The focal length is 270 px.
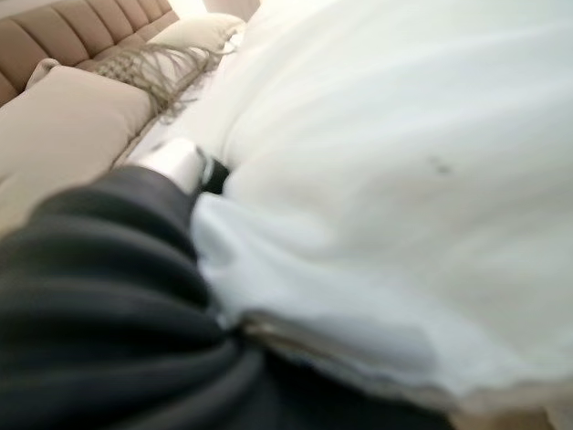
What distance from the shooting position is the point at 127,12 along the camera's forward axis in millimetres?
1255

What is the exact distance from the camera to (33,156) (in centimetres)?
53.8

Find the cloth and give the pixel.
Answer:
(377, 180)

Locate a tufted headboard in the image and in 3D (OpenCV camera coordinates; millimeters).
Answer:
[47,42], at (-820, -596, 866)

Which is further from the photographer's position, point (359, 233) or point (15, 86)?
point (15, 86)

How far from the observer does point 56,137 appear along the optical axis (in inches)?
23.40

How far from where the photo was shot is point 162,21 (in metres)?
1.507

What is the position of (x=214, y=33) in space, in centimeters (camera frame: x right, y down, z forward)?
(-33.8, -85.2, 127.0)

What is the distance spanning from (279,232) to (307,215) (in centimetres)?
1.1

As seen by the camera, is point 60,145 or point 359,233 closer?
point 359,233

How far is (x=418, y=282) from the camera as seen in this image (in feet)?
0.252

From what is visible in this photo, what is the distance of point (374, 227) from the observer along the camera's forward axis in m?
0.081

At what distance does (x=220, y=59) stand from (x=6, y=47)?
2.279 feet

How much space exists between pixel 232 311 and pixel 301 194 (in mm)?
42

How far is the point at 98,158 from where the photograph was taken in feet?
2.041

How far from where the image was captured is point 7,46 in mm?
744

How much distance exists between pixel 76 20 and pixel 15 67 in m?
0.382

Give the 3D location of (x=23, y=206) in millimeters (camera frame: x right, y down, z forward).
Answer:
(-522, -17, 495)

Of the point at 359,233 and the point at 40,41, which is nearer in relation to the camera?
the point at 359,233
